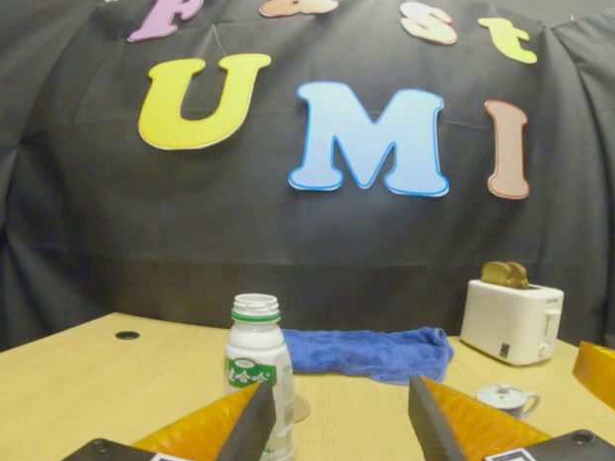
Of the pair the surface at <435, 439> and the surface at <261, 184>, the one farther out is the surface at <261, 184>.
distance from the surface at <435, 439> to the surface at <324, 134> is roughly 73 cm
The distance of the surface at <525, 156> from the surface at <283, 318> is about 84 cm.
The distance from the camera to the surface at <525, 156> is 73 cm.
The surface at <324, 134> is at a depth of 72 cm.
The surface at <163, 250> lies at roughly 71 cm from the camera.
